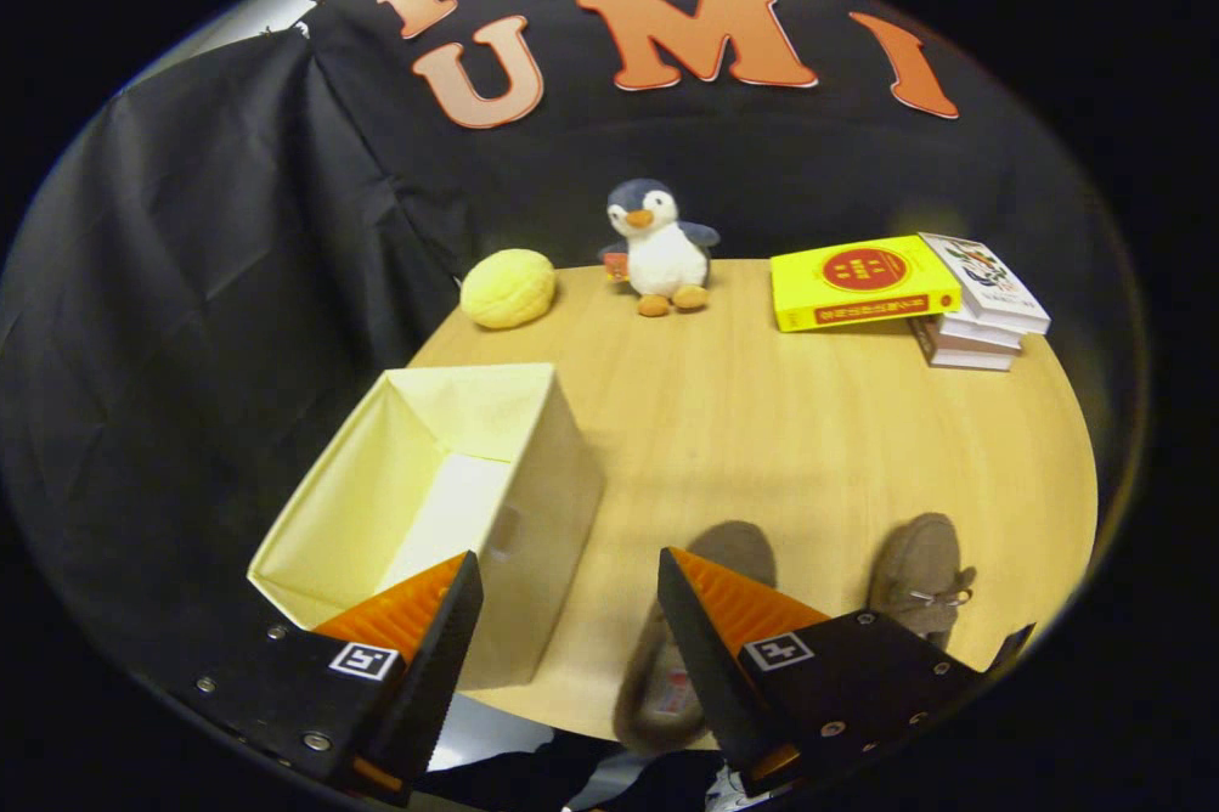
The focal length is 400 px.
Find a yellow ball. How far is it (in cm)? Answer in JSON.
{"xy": [508, 288], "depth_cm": 58.8}
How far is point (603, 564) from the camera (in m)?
0.321
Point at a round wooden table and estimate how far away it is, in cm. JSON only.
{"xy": [805, 428], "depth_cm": 35.4}
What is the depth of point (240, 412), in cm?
69.0
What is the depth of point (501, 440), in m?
0.381
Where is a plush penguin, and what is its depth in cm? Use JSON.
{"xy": [661, 248], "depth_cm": 51.4}
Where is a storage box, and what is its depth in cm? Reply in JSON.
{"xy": [452, 489], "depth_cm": 41.5}
